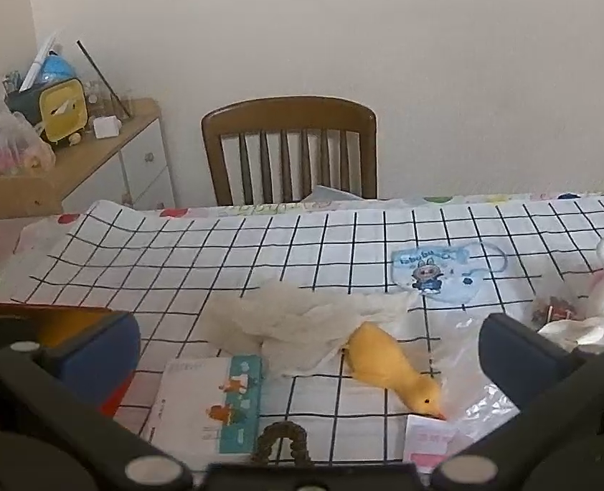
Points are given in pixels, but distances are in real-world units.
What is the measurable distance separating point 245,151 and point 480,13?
0.703m

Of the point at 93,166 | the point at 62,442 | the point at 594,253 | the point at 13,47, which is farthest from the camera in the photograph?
the point at 13,47

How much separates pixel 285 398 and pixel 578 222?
0.439 m

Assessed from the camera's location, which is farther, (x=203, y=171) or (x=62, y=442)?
(x=203, y=171)

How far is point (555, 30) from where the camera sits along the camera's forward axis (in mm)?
1200

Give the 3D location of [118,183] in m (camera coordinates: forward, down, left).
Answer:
(1.099, -0.128, 0.394)

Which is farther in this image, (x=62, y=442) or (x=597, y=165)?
(x=597, y=165)

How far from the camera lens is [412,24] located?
1.230m

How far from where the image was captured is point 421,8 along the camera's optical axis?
1209mm

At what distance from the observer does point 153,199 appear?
129.6 centimetres

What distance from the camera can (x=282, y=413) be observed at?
1.339 ft

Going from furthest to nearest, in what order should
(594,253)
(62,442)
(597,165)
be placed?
(597,165)
(594,253)
(62,442)

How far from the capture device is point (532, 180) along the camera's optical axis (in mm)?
1393

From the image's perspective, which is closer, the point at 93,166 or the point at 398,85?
the point at 93,166

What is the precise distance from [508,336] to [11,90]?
1295 millimetres

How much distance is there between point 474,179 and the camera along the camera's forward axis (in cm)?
140.2

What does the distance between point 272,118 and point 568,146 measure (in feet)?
2.679

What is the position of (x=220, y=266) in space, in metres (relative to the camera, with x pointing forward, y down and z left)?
(0.630, 0.026, 0.096)

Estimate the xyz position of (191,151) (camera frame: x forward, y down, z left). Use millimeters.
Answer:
(1421, -253, 301)

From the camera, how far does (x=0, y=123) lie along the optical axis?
0.853m

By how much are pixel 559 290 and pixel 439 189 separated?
95.0 centimetres

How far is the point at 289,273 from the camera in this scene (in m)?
0.600

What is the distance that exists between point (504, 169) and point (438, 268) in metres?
0.948
